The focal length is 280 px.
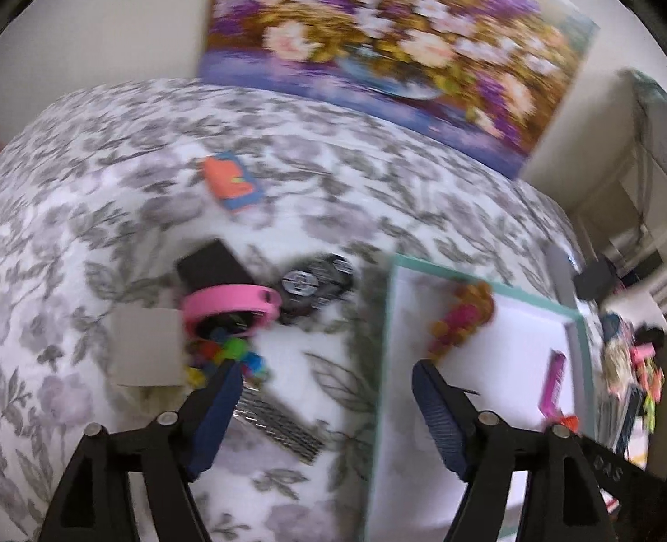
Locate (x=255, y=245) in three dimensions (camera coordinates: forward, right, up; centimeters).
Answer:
(22.6, -6.5, 2.2)

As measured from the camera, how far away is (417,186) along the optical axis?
31.8 cm

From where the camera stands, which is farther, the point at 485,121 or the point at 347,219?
the point at 485,121

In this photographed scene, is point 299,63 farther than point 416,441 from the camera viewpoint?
Yes

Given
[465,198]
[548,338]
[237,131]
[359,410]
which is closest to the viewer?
[359,410]

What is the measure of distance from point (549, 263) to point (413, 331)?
0.29m

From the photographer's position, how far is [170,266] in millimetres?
198

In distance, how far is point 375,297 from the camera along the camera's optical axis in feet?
0.74

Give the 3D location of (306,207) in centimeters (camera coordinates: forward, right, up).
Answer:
(25.8, -2.5, 6.1)

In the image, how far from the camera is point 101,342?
0.15 meters

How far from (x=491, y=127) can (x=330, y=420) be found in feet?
1.55

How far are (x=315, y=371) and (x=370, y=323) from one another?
59mm

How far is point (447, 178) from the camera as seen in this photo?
1.126ft

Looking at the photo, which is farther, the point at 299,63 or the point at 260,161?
the point at 299,63

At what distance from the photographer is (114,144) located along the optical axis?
0.848 feet

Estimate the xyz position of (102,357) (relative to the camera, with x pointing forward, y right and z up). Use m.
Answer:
(0.147, -0.173, -0.061)

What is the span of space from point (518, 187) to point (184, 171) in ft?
1.74

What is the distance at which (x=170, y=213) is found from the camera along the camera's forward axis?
224 mm

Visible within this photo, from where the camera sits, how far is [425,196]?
313 millimetres

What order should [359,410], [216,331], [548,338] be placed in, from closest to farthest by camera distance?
[216,331] < [359,410] < [548,338]

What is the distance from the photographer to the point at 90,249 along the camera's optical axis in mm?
184

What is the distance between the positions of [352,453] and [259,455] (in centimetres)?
6.3

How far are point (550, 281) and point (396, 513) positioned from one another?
35.2cm
